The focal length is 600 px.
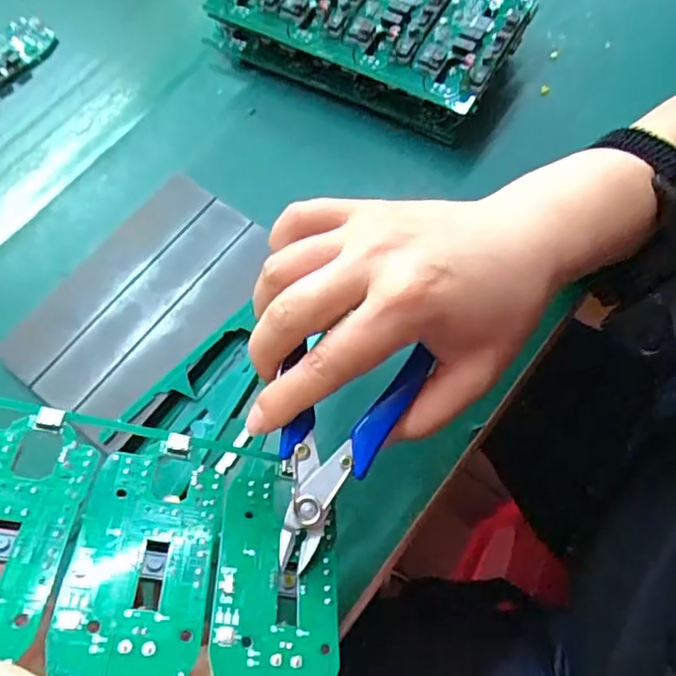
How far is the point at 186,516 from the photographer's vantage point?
225 mm

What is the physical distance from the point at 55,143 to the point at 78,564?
12.60 inches

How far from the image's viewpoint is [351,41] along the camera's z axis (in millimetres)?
371

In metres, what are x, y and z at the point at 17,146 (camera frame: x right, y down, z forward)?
(-0.217, -0.129, 0.423)

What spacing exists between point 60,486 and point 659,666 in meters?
0.314

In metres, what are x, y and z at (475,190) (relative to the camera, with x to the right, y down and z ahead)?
(0.089, -0.095, 0.385)

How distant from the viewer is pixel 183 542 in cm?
21.7

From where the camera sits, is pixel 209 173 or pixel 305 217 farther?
pixel 209 173

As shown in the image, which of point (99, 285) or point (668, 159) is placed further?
point (99, 285)

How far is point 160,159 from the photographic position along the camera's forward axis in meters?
0.406

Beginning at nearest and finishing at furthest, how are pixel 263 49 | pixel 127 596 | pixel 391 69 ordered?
pixel 127 596 → pixel 391 69 → pixel 263 49

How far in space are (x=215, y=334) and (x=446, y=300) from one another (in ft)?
0.512

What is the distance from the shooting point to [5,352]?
337 mm

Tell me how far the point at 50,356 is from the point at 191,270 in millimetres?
89

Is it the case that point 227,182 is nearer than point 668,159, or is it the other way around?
point 668,159

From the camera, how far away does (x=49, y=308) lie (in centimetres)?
35.1

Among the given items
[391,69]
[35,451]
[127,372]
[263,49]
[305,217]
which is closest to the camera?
[35,451]

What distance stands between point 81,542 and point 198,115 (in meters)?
0.303

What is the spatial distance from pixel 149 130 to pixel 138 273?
0.407 feet

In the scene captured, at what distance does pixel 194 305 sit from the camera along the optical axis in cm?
34.0

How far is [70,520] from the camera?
0.208 m

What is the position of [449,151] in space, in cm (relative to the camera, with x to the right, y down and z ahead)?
(7.1, -11.8, 38.0)

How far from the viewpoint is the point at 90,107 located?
16.97 inches
